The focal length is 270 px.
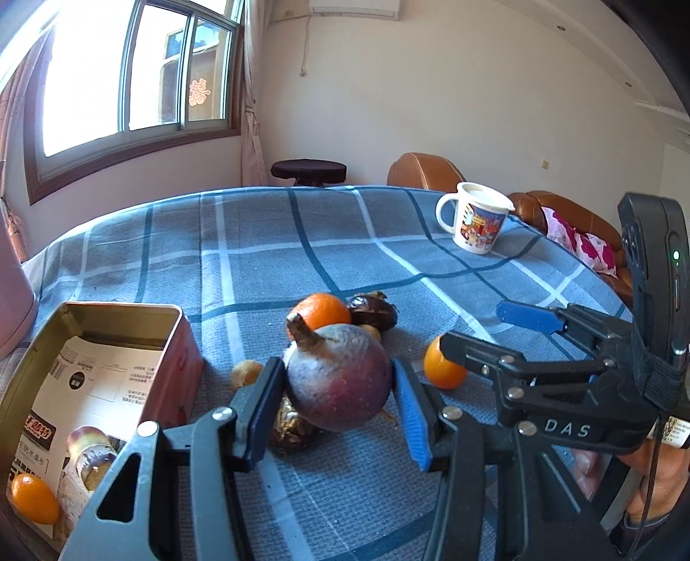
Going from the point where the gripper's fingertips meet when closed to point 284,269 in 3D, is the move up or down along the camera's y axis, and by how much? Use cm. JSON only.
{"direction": "up", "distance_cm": 6.3}

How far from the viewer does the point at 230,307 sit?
0.728ft

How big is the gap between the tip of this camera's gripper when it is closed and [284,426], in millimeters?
45

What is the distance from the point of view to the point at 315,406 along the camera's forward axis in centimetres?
9.8

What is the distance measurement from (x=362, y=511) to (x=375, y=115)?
249.5 cm

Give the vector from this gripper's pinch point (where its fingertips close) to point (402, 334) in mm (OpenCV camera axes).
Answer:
(57, -1, 92)

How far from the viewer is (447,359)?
5.62 inches

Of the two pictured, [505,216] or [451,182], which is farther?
[451,182]

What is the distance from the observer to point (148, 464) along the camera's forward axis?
1.84 inches

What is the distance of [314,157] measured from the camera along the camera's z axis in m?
2.193

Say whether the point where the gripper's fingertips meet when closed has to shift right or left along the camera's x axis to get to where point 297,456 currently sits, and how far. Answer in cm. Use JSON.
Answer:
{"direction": "left", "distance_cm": 2.2}

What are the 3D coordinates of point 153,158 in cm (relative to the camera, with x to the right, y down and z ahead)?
(-99.1, -74.0, 102.1)

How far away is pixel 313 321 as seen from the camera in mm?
178

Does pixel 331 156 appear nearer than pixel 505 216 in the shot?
No

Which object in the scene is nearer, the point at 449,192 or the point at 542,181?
the point at 449,192

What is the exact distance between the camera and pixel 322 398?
3.80 inches

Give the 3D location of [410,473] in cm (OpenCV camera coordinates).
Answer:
(4.3, 10.4, 12.5)

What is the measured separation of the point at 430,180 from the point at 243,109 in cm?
169.8

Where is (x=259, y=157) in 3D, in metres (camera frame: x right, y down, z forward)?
(-0.679, -1.206, 2.008)

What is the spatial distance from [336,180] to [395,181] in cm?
46.9

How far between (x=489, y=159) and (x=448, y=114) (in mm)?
576

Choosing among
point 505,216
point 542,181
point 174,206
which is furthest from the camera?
point 542,181

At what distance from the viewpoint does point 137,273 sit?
243mm

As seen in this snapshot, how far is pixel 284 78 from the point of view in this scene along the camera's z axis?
1751 millimetres

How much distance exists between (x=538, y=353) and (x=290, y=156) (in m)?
2.491

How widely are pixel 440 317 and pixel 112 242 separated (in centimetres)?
40.6

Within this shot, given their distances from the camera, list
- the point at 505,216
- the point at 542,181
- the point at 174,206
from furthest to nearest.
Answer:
the point at 542,181, the point at 505,216, the point at 174,206
